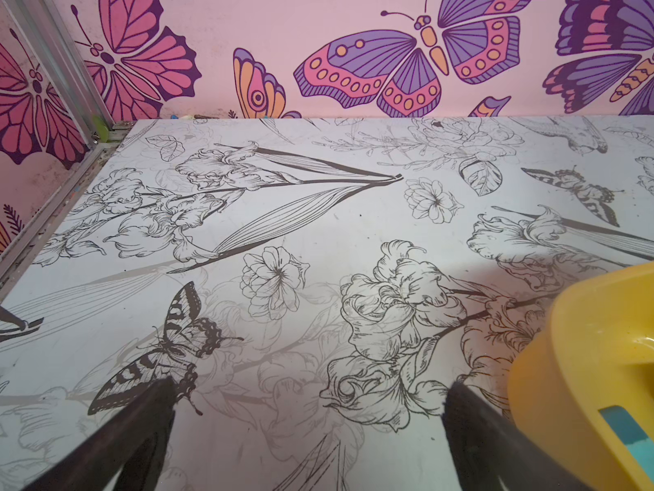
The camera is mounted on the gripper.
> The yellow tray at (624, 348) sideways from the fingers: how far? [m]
I'd say 0.204 m right.
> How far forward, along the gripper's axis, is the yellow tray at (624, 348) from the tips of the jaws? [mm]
70 mm from the fingertips.
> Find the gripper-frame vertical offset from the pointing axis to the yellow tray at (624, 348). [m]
Shift 0.053 m down.
